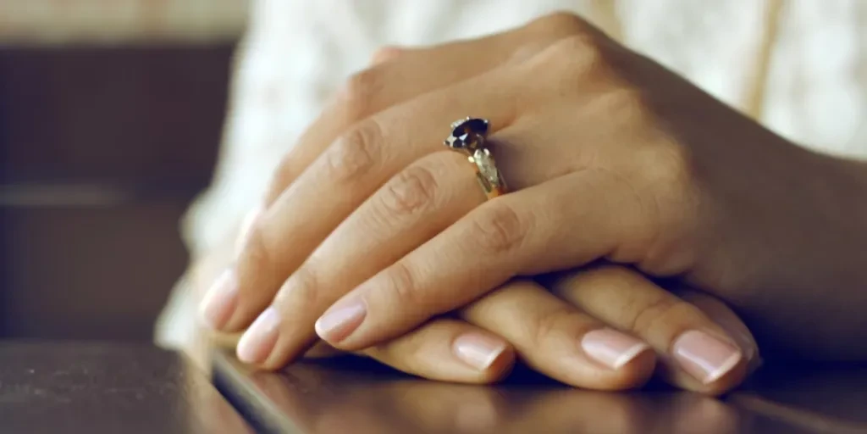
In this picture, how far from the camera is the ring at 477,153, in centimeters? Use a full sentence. The range from the camera to the ring at 477,153 is 32.4 centimeters.
